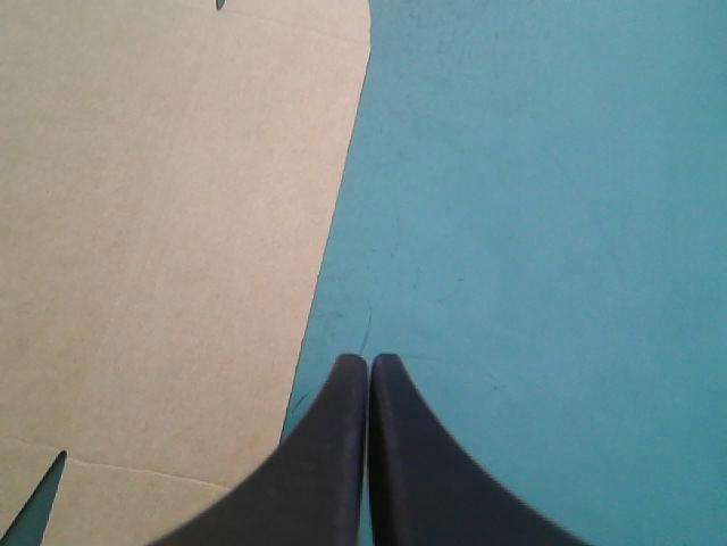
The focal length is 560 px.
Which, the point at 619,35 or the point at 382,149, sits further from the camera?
the point at 619,35

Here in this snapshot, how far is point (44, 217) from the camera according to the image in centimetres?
31.2

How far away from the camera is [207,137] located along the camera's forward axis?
0.34m

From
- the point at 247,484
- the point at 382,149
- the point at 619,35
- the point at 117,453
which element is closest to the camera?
the point at 247,484

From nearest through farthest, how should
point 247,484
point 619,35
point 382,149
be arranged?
point 247,484 → point 382,149 → point 619,35

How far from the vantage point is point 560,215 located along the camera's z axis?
0.35m

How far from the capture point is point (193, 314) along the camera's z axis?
30.6 cm

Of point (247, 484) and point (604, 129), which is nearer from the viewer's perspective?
point (247, 484)

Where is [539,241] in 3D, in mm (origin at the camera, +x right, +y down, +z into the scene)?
(109, -3, 346)

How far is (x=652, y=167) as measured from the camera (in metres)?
0.37

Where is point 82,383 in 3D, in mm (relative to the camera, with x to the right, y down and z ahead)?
(-143, 70, 289)

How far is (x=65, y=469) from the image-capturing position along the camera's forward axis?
0.28 m

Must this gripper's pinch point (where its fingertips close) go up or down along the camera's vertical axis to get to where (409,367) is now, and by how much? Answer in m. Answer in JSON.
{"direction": "down", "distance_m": 0.035}

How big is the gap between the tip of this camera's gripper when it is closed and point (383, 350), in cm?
19.3

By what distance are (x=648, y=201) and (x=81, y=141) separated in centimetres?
35.0

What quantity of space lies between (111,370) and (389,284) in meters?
0.15

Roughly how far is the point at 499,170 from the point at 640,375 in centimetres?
14.7

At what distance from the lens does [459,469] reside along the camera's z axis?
77 millimetres

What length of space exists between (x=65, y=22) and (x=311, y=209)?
19.3 centimetres

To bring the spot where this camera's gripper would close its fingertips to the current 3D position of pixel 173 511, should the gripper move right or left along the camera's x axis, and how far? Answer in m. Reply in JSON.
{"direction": "left", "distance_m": 0.094}

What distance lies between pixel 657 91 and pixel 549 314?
0.600 feet

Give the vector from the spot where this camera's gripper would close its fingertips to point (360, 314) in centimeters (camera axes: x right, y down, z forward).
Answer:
(-0.2, 0.6, 19.6)

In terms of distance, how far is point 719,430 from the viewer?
32.5 centimetres

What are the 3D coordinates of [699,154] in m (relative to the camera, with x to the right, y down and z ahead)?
(0.226, -0.062, 0.379)

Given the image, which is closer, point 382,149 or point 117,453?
point 117,453

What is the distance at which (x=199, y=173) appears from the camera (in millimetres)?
331

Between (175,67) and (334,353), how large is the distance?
201mm
